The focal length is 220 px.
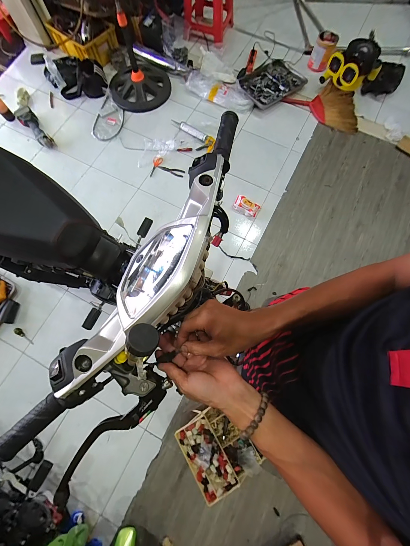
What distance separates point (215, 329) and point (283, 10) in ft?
9.269

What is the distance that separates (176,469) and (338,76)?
262.3 cm

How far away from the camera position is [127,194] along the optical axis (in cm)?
159.1

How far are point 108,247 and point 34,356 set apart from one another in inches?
38.27

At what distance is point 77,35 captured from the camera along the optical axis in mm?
1768

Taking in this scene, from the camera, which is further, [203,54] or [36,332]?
[203,54]

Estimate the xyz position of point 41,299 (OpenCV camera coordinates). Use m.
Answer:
(-0.967, 0.156, 1.329)

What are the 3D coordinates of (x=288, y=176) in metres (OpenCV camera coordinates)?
(0.604, -0.701, 1.627)

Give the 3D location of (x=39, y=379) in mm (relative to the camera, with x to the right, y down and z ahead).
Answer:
(-945, 608, 1286)

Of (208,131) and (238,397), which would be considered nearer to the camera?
(238,397)

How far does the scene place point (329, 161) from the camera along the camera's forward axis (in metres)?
1.647

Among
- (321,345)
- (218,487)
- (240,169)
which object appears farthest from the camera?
(240,169)

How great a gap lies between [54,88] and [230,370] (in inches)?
104.08

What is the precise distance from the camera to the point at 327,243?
1.517 m

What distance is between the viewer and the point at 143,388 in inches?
12.12

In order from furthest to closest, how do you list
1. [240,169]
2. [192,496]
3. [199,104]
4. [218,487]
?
[199,104]
[240,169]
[192,496]
[218,487]

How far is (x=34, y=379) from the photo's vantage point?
1285 mm

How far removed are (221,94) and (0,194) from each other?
1.796 meters

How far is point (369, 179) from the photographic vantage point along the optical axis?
160.8 cm

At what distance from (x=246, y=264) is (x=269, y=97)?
1.385 metres

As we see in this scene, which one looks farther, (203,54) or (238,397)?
(203,54)

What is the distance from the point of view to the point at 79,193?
162.8 cm

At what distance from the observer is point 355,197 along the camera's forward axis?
1.575 metres
